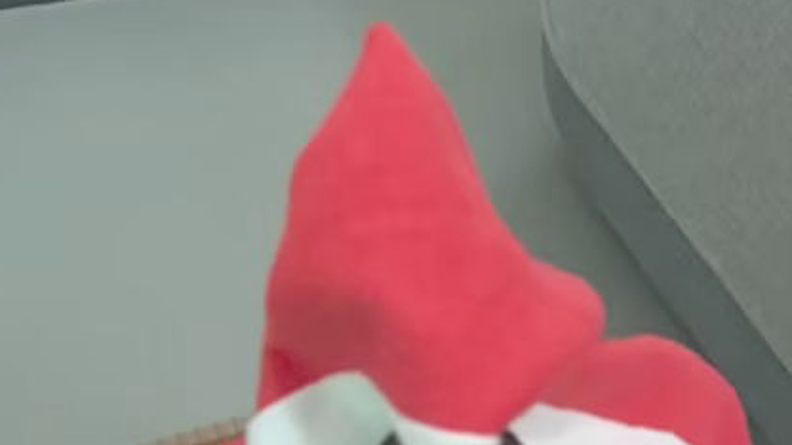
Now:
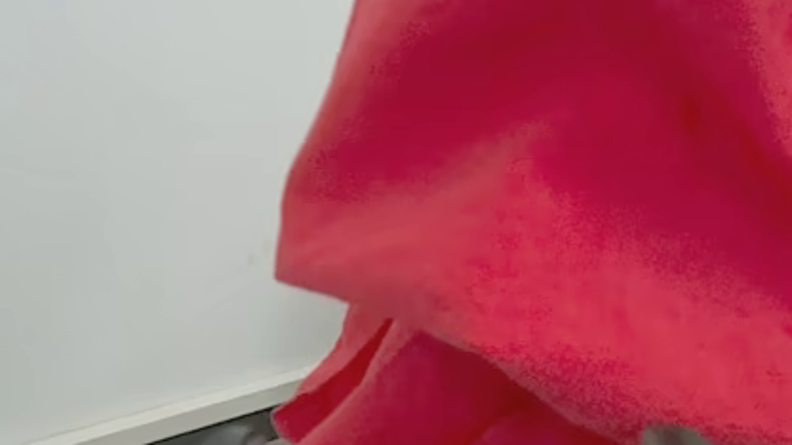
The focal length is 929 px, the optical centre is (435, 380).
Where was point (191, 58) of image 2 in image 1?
out of view
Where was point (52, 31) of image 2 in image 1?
out of view
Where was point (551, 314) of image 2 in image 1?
moved
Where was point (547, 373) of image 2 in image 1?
moved
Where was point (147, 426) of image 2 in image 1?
out of view
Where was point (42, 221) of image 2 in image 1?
out of view
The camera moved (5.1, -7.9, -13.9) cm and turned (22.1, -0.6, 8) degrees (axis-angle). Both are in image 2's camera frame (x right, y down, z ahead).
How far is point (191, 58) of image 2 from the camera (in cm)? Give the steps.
In image 1: out of view, so can't triangulate
Depth by eye ≈ 64.6 cm
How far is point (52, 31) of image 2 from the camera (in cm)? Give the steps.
In image 1: out of view, so can't triangulate
Depth by eye ≈ 58.4 cm
